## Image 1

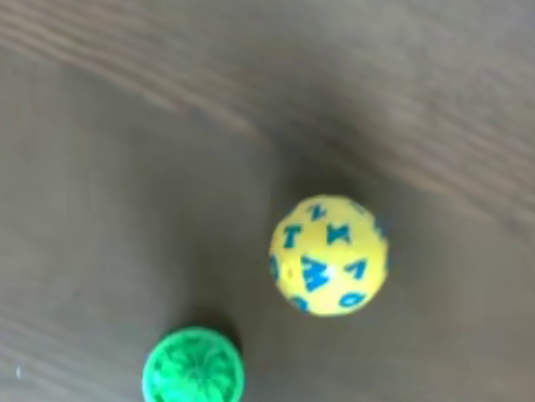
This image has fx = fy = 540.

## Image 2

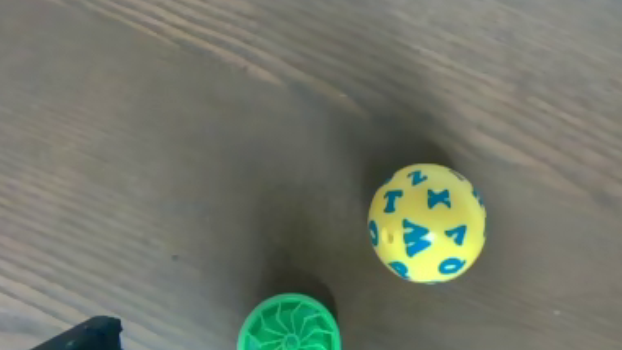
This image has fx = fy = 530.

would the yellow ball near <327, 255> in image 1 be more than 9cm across no
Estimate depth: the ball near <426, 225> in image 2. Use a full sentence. Looking through the camera, the ball near <426, 225> in image 2 is about 26.4cm away.
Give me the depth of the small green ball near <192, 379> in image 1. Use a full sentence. From where the picture was taken, the small green ball near <192, 379> in image 1 is about 27.0cm away.
